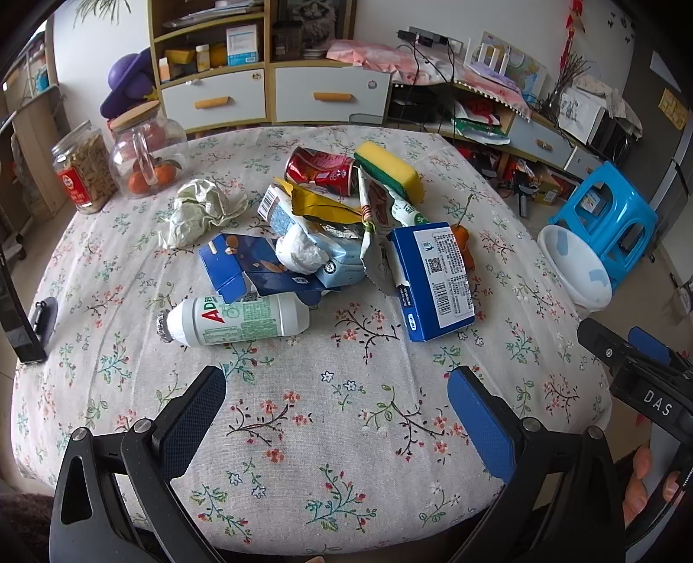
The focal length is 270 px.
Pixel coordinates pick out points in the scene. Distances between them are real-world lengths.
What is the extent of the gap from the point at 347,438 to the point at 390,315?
4.18 inches

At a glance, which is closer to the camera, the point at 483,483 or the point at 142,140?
the point at 483,483

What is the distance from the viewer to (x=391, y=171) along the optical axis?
0.883ft

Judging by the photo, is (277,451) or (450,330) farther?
(450,330)

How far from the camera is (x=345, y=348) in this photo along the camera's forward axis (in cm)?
20.2

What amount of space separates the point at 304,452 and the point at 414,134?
55.0cm

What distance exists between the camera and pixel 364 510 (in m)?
0.13

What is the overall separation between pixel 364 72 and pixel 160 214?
2.425ft

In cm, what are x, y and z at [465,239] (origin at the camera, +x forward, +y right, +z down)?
(26.9, 14.1, -5.8)

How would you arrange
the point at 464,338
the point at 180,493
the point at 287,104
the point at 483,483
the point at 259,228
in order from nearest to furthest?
the point at 180,493 < the point at 483,483 < the point at 464,338 < the point at 259,228 < the point at 287,104

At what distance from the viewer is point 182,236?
236 mm

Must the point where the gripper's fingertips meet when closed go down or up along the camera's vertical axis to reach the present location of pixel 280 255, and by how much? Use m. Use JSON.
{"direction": "up", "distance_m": 0.061}

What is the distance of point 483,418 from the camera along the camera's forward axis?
74 millimetres

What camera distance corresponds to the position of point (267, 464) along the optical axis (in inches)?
5.77

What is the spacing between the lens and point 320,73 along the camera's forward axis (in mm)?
611

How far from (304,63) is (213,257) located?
78.4cm

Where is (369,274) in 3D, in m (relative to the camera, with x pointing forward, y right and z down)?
(0.183, 0.021, -0.012)

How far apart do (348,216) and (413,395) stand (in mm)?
148

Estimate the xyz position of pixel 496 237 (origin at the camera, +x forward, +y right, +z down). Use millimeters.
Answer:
(301, 207, -71)

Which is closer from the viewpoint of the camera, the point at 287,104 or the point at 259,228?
the point at 259,228

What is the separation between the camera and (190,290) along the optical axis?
0.712 feet

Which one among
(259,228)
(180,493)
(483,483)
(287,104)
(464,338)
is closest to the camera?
(180,493)

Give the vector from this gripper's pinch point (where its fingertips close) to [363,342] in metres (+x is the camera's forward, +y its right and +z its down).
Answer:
(0.076, 0.020, 0.006)

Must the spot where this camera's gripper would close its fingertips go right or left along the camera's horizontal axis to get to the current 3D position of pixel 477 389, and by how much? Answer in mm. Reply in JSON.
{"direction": "right", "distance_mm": 52}

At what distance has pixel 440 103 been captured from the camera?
0.78m

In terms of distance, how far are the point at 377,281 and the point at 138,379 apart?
0.691 feet

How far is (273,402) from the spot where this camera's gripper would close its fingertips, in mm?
76
